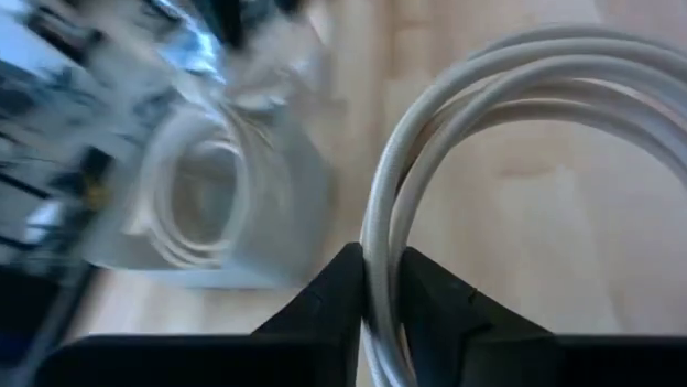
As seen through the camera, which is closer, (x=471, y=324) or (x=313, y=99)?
(x=471, y=324)

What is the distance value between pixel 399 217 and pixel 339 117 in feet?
0.946

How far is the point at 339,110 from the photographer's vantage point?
1.247 feet

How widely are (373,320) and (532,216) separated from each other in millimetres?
171

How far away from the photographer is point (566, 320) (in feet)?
0.604

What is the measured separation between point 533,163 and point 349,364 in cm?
22.0

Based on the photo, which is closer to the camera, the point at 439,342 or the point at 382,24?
the point at 439,342

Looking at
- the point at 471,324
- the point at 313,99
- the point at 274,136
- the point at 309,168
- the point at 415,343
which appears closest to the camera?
the point at 471,324

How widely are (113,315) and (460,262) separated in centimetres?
37.1

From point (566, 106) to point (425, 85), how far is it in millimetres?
245

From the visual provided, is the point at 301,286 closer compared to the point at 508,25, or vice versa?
the point at 301,286

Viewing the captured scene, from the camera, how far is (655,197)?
194mm

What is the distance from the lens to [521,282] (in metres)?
0.205

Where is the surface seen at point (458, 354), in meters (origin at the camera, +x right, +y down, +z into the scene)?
(0.020, 0.027, 0.060)

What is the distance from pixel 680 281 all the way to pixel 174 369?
227mm

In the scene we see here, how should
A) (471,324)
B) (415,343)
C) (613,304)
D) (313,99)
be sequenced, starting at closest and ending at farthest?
(471,324) → (415,343) → (613,304) → (313,99)

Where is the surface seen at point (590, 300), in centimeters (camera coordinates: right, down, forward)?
(13.0, 5.6, 18.4)

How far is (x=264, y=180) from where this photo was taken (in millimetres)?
257

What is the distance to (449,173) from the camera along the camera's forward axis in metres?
0.269

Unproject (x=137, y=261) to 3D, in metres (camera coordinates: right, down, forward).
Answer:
(-0.180, 0.059, 0.310)

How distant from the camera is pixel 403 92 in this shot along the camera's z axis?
348 mm

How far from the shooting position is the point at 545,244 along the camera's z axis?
20.9cm

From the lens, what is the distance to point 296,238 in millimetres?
283
